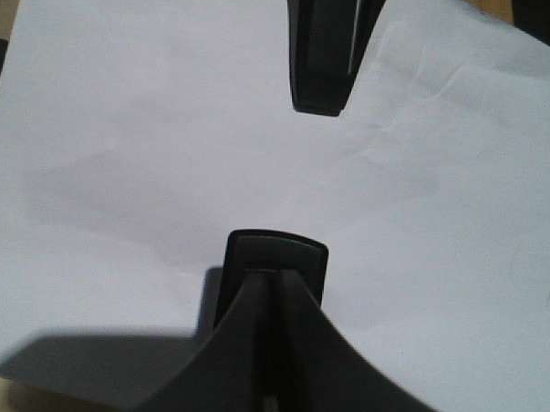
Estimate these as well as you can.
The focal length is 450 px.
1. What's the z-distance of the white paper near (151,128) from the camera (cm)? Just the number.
24.4
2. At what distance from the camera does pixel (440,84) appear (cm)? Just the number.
27.6
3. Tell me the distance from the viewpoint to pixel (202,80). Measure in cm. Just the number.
25.6
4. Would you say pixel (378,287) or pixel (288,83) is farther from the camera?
pixel (288,83)
